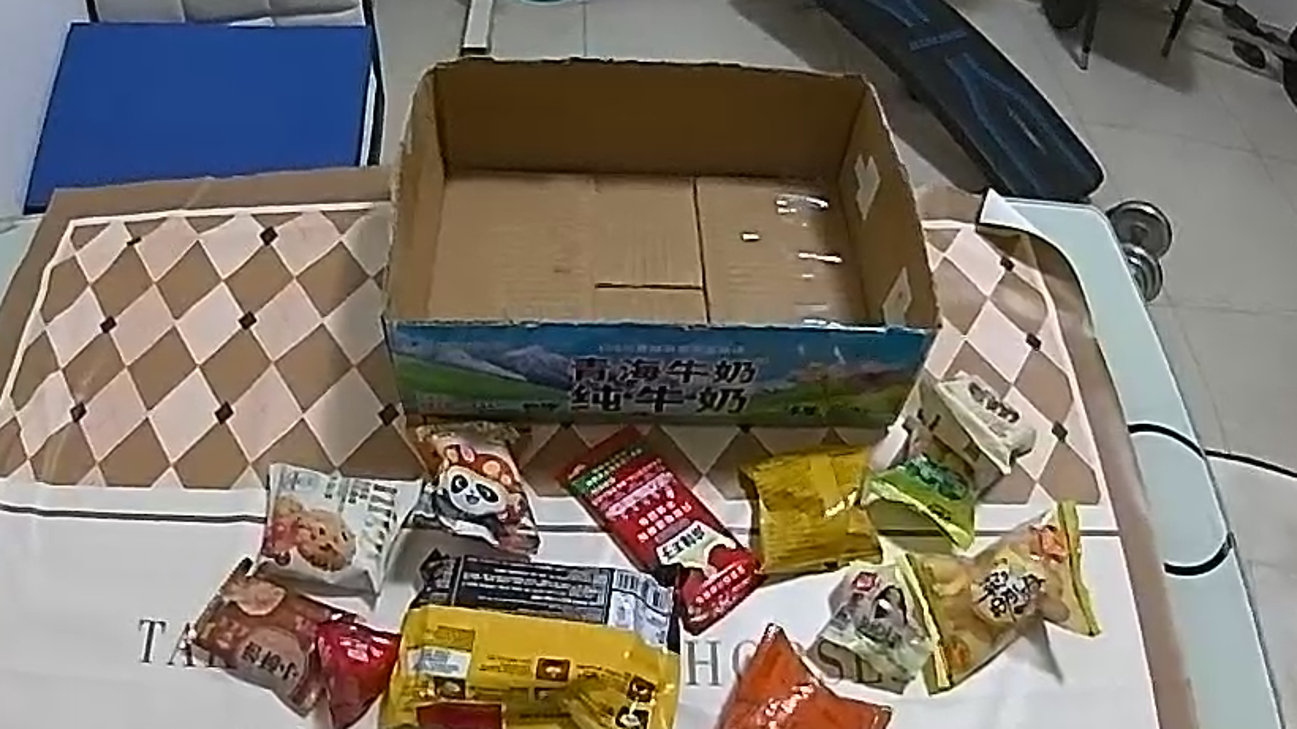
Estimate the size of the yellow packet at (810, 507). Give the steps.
Physical size ≈ 7.2 cm
Opposite edges: (802, 453), (821, 569)
Apparent size = √((821 − 802)² + (569 − 453)²) = 118 px
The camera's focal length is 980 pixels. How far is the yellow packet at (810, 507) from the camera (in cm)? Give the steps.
Distance = focal length × physical size ÷ apparent size = 980 × 7.2 ÷ 118 = 59.8 cm
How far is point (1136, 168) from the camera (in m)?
1.861
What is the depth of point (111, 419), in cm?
60.6
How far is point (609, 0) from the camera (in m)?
2.111
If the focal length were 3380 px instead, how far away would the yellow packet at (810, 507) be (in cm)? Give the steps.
Distance = focal length × physical size ÷ apparent size = 3380 × 7.2 ÷ 118 = 206.2 cm
